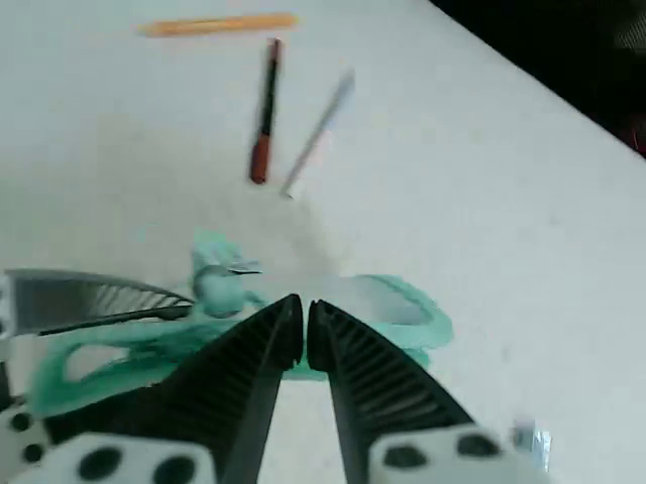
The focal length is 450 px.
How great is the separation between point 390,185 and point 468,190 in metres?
0.071

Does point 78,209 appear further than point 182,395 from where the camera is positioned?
Yes

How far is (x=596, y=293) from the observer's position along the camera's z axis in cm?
39.2

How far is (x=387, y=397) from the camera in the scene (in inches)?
3.61

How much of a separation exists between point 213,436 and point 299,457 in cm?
26.4

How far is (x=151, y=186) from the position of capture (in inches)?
14.04

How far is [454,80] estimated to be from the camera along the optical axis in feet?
1.424

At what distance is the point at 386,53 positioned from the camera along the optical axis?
1.411 feet

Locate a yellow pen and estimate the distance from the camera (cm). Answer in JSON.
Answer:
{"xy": [217, 23], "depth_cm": 40.4}

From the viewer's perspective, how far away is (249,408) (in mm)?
93

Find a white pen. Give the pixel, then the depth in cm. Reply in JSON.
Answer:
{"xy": [319, 135], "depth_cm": 39.2}

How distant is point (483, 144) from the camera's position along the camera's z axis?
41.8 cm

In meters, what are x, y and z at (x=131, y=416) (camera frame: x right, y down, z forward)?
(-0.037, 0.032, 0.084)

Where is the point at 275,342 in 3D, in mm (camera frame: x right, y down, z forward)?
(-15, 26, 117)

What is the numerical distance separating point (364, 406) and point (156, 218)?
0.987ft

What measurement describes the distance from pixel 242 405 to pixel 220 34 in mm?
393

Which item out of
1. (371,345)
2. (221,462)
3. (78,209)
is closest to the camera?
(221,462)

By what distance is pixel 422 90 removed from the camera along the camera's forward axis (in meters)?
0.425

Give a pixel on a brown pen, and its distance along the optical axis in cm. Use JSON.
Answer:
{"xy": [264, 114], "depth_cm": 38.5}
